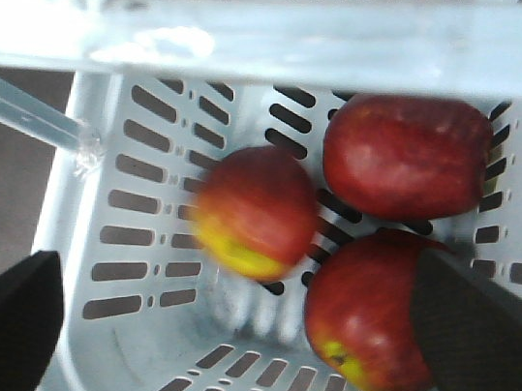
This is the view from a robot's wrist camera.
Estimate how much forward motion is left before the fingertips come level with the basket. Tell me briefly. 11.7 cm.
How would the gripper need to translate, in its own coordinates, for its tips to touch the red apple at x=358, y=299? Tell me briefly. Approximately 6.0 cm right, 7.6 cm down and 9.9 cm forward.
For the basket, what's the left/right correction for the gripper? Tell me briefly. Close to 3.6 cm left.
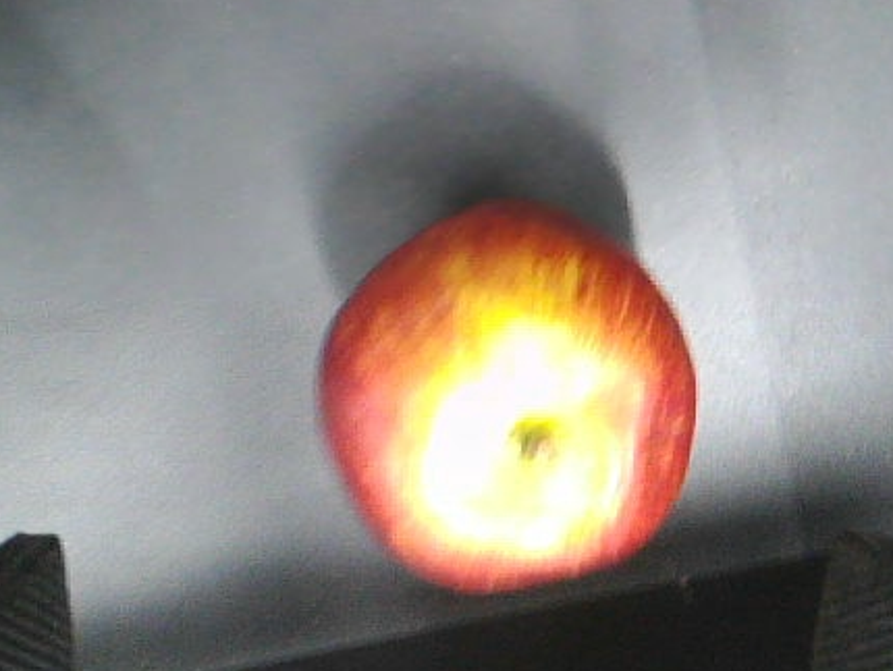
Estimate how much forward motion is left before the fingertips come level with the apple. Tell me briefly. 5.8 cm.
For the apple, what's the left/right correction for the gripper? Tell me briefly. Close to 1.1 cm right.
